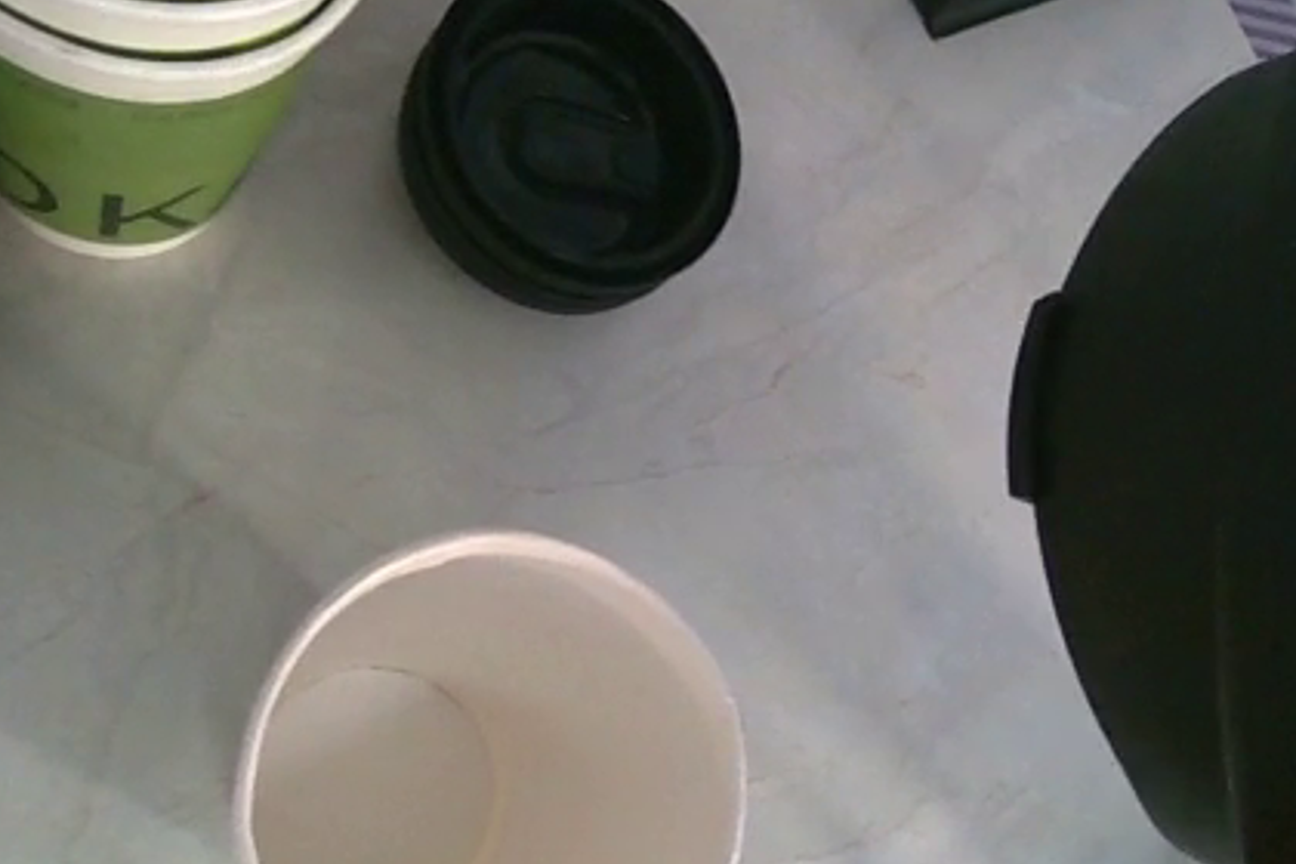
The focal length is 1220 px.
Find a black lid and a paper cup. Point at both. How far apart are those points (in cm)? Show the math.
Black lid: pixel (566, 121), depth ≈ 33.2 cm
Paper cup: pixel (492, 797), depth ≈ 30.9 cm
Difference in the image plane ≈ 18.1 cm
Depth difference = 33.2 − 30.9 = 2.3 cm
Total distance = √(difference in the image plane² + depth difference²) = √(18.1² + 2.3²) = 18.2 cm
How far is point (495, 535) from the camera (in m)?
0.209
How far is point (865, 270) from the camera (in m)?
0.401
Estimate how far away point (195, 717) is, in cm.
28.4
